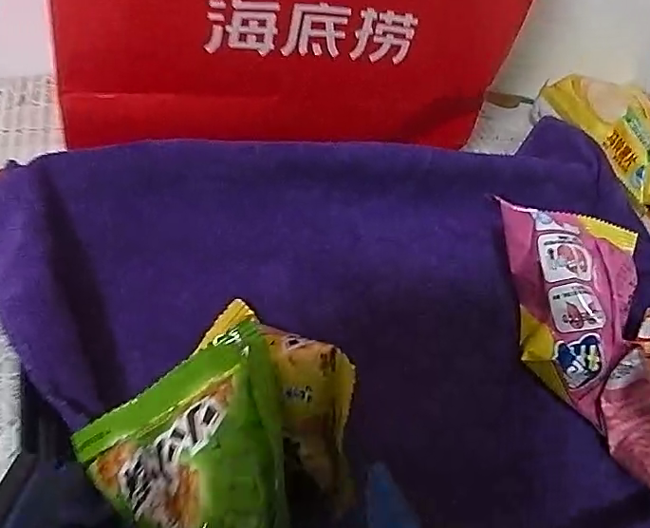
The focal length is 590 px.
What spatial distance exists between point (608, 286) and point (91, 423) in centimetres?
22.4

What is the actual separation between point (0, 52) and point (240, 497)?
0.314 meters

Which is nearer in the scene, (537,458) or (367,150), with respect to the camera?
(537,458)

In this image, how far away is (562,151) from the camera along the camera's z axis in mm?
347

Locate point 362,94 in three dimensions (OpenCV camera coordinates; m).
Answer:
(0.020, -0.083, 0.280)

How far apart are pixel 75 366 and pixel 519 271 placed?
0.637 ft

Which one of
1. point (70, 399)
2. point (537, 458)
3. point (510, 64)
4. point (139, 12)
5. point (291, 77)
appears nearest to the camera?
point (70, 399)

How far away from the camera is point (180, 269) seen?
24.7cm

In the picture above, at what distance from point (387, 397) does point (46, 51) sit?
287 mm

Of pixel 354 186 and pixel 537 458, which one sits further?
pixel 354 186

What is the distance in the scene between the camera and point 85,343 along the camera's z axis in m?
0.211

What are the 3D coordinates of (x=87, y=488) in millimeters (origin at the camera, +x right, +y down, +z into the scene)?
(-72, 70, 161)

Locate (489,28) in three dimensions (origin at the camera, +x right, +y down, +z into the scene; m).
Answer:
(0.085, -0.116, 0.267)

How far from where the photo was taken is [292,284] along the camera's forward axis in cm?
26.0

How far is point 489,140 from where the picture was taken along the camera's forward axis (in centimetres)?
39.3

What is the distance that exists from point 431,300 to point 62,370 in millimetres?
170

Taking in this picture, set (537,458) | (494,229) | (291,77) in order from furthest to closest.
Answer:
(494,229) > (291,77) > (537,458)

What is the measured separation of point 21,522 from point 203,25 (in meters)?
0.207

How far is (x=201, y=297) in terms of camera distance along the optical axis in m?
0.243

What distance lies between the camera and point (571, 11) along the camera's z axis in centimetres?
41.5

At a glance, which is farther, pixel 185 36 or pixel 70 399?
pixel 185 36

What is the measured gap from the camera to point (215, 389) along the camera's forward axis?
157 mm

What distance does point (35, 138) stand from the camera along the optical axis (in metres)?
0.293
